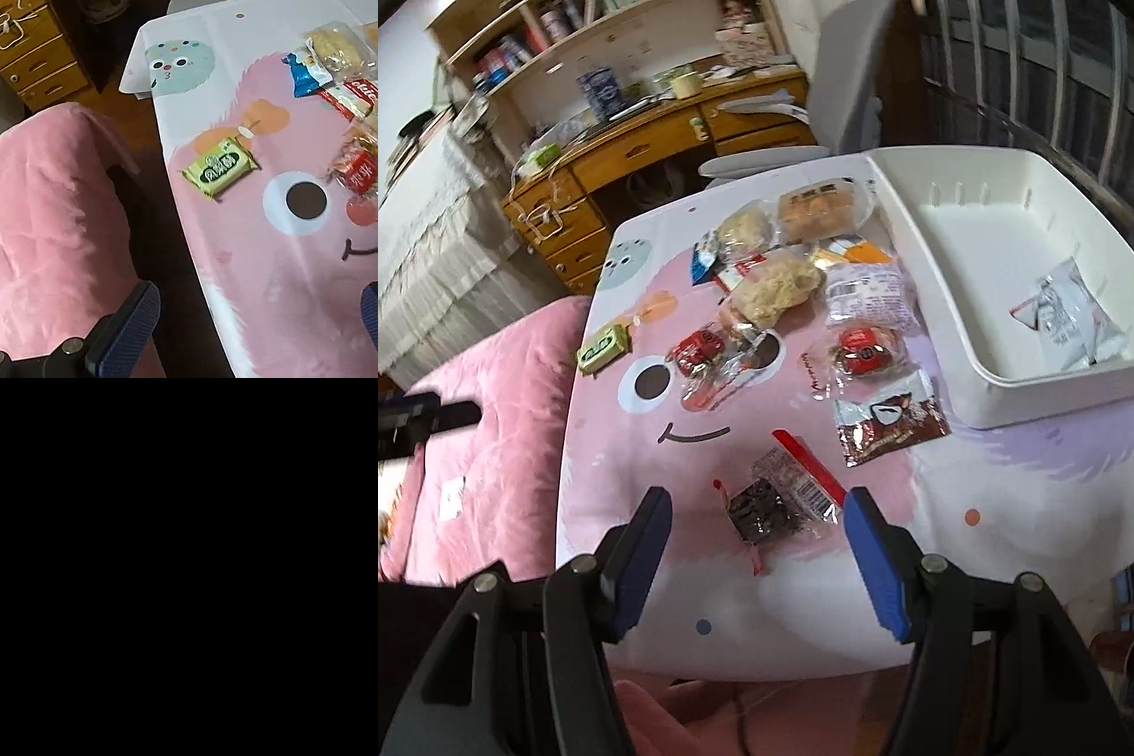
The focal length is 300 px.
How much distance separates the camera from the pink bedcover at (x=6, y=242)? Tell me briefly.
Around 49.4cm.

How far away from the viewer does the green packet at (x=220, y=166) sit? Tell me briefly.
Somewhere near 29.5cm.

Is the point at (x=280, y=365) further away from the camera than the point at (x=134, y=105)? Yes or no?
no

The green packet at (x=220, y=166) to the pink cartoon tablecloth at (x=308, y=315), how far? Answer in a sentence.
The distance is about 16.5cm.

